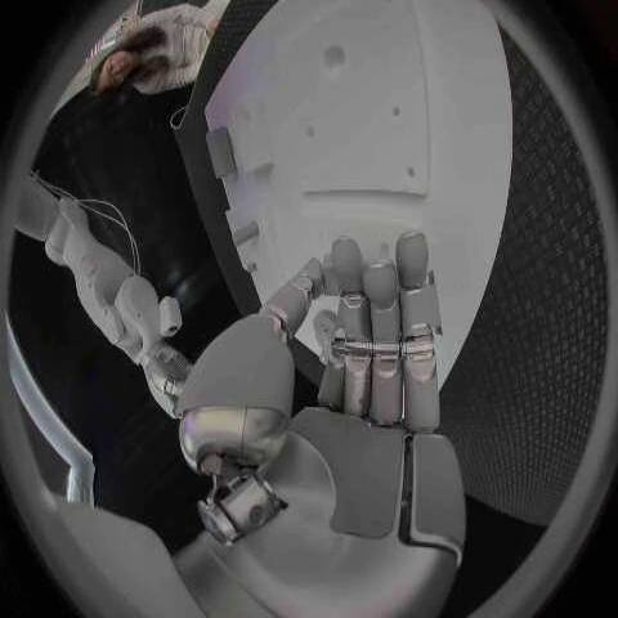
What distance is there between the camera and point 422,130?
67 mm

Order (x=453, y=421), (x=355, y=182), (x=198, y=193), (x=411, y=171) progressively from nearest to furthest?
(x=411, y=171), (x=355, y=182), (x=453, y=421), (x=198, y=193)

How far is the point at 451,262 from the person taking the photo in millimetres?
97

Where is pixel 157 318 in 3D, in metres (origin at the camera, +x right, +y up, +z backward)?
(-0.229, -0.012, -0.201)

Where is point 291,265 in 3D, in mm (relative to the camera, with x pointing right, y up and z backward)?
(-28, 47, -238)

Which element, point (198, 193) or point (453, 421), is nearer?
point (453, 421)

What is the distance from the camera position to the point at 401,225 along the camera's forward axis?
0.107 meters

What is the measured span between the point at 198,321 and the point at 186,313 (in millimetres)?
120

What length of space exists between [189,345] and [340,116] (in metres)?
1.544

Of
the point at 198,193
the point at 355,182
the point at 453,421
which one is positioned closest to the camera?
the point at 355,182

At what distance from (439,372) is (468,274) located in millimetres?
92

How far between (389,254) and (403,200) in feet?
0.110

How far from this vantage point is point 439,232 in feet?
0.309

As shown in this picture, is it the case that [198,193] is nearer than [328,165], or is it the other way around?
[328,165]

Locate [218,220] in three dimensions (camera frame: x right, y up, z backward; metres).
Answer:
(-0.246, 0.184, -0.402)

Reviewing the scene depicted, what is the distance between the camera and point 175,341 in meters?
1.107

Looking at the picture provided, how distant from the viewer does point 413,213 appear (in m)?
0.101

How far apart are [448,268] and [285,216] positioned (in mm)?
174

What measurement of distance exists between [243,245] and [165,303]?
6.13 inches

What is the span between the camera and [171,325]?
207 millimetres

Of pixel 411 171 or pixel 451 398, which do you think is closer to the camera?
pixel 411 171

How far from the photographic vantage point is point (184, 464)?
2.109ft

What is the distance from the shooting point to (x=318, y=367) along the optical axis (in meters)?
0.372
